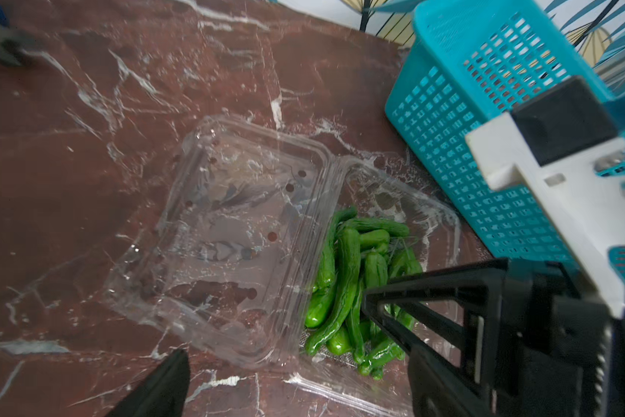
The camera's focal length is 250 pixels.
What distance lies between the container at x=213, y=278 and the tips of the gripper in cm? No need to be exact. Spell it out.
thirteen centimetres
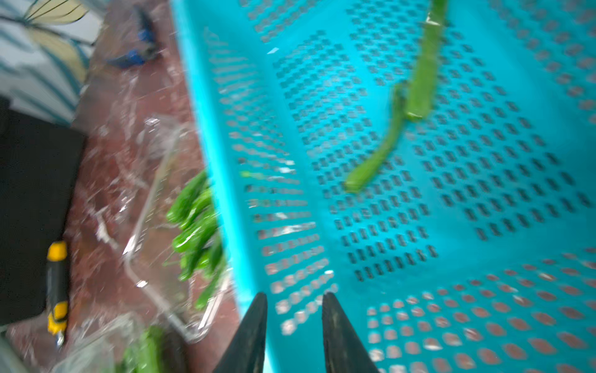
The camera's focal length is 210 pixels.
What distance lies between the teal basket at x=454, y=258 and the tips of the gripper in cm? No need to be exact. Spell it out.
fifteen centimetres
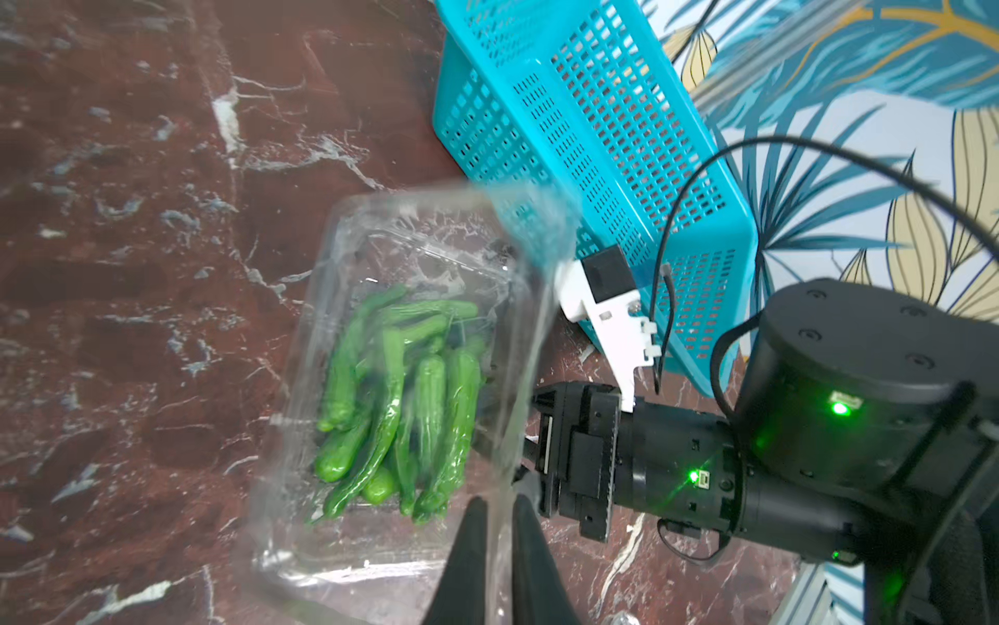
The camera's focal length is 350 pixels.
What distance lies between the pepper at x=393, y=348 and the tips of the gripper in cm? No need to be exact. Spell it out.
thirteen centimetres
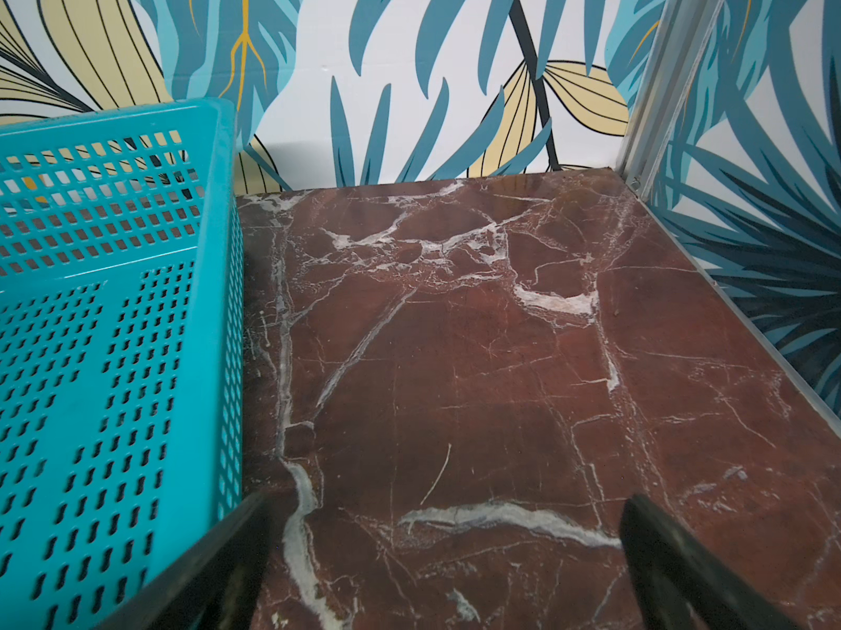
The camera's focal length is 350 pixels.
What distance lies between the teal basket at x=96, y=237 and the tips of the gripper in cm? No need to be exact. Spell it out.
thirty-seven centimetres
